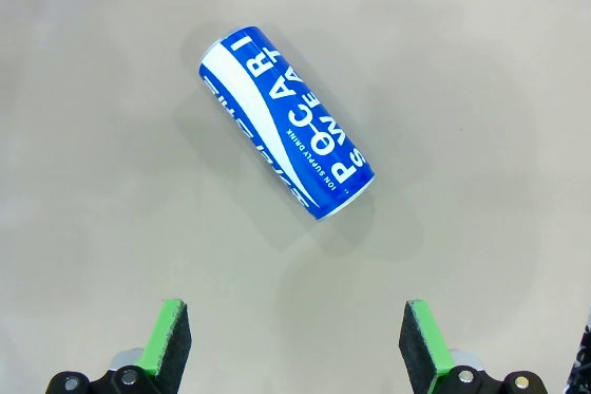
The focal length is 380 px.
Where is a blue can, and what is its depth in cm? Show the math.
Location: (287, 138)
Edge pixels: (220, 40), (350, 202)
Size in pixels = √((350 - 220)² + (202 - 40)²) = 208 px
Real size ≈ 13.0 cm
Depth = focal length · real size / size in pixels = 380 · 13.0 / 208 = 23.8 cm
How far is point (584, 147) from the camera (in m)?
0.29
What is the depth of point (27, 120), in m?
0.27
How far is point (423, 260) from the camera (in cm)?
28.8
